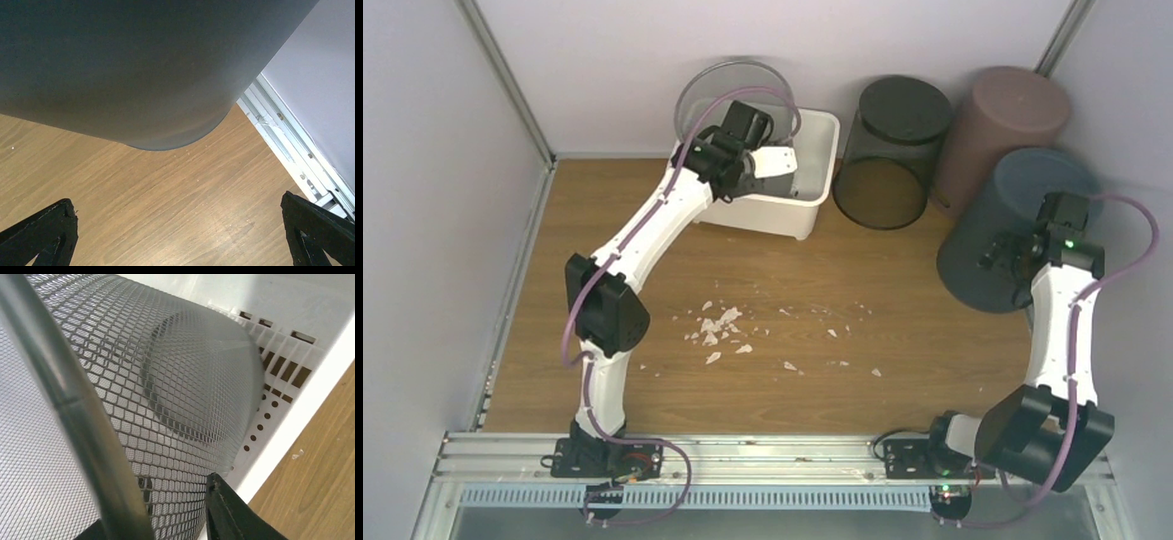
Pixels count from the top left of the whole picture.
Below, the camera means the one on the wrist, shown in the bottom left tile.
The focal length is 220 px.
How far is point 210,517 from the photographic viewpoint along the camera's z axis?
5.9 centimetres

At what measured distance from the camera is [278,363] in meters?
0.280

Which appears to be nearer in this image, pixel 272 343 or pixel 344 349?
pixel 344 349

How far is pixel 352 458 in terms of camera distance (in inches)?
9.62

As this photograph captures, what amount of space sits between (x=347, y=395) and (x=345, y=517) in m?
0.144

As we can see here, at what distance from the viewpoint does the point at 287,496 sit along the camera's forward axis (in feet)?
0.968

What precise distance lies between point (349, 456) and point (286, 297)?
203 millimetres

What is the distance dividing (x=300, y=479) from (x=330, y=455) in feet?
0.163

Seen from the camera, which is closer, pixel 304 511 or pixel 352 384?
pixel 352 384

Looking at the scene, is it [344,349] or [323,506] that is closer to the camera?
[344,349]

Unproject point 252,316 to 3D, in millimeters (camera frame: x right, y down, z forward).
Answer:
(102, -125, 289)

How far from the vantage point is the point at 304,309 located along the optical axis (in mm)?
257

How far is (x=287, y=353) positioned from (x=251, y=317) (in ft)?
0.223

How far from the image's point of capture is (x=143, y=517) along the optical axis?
0.057 m

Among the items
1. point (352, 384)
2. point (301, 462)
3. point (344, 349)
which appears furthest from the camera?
point (301, 462)

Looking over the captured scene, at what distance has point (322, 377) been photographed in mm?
121

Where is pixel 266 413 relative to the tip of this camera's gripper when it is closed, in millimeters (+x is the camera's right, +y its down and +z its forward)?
(122, -28, 201)

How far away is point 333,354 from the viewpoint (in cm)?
11.7

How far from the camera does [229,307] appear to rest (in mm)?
305

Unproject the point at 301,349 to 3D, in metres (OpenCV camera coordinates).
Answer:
(0.153, -0.073, 0.263)

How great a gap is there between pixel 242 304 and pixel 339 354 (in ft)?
0.697

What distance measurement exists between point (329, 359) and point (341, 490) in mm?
215

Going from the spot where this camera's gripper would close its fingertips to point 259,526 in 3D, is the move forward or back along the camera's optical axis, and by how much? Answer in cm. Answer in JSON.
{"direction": "back", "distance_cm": 4.2}

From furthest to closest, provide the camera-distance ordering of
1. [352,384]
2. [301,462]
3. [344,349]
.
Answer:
1. [301,462]
2. [352,384]
3. [344,349]

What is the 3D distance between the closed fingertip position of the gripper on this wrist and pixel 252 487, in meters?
0.080

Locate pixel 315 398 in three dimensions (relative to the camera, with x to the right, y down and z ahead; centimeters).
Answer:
(7.9, -0.6, 12.4)

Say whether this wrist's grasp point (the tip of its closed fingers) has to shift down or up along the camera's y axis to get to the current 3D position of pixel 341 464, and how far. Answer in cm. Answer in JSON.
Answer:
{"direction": "down", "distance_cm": 3.0}
